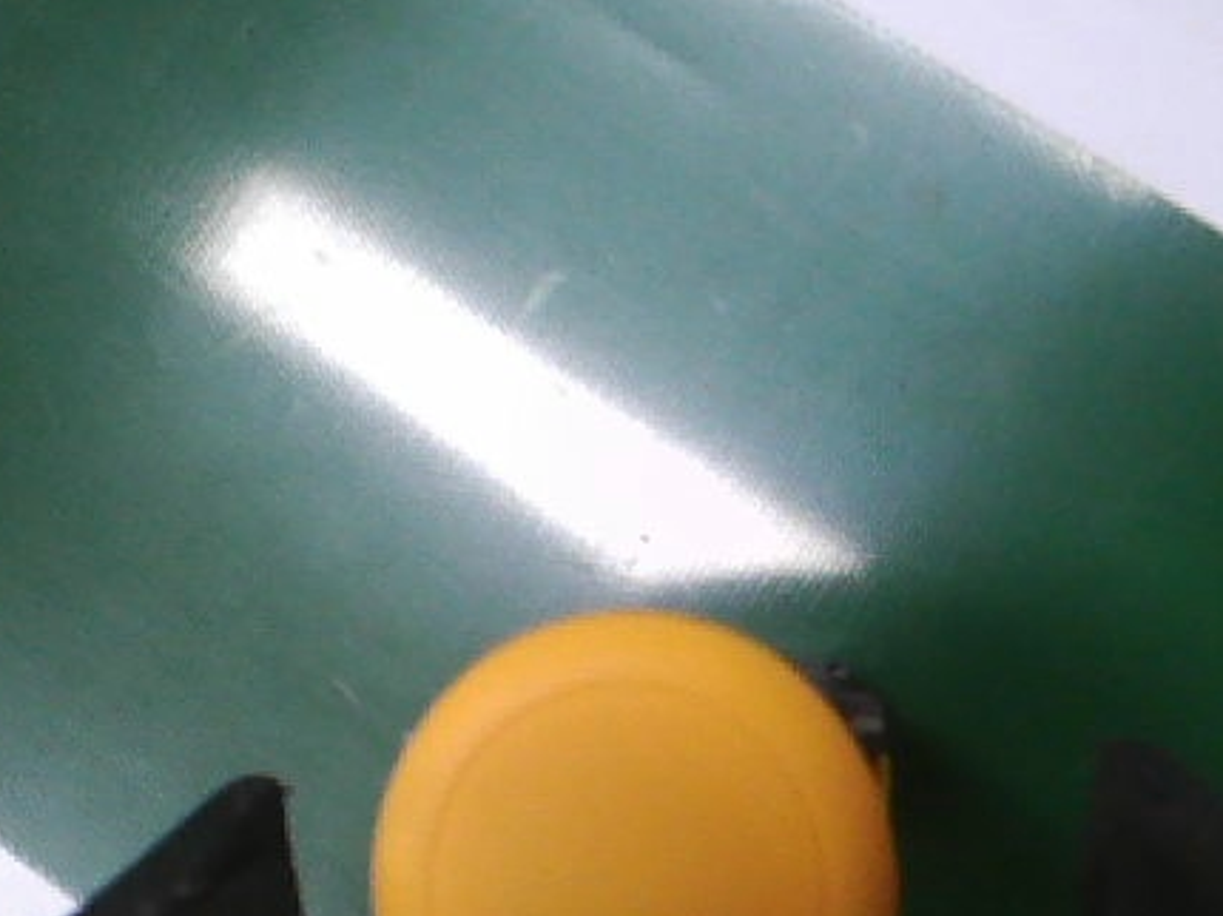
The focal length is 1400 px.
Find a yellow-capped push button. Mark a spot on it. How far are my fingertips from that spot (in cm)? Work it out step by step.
Where the fingertips would meet: pixel (711, 871), depth: about 11.7 cm
Yellow-capped push button: pixel (638, 888), depth: about 10.4 cm
Ahead = object depth - fingertip depth = 10.4 - 11.7 = -1.3 cm
Right of the fingertips: about -0.6 cm
Down from the fingertips: about -0.2 cm
Total distance = sqrt(ahead^2 + right^2 + down^2) = sqrt((-1.3)^2 + (-0.6)^2 + (-0.2)^2) = 1.4 cm
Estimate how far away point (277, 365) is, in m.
0.183
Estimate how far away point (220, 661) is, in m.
0.180
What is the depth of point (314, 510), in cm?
18.1
